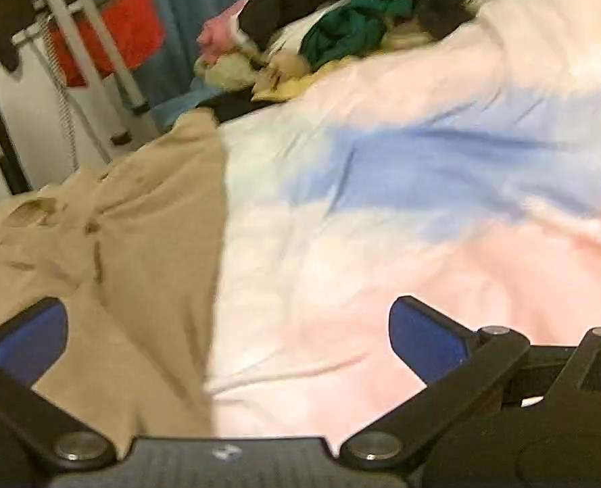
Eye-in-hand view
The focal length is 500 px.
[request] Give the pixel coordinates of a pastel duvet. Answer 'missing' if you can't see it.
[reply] [492, 236]
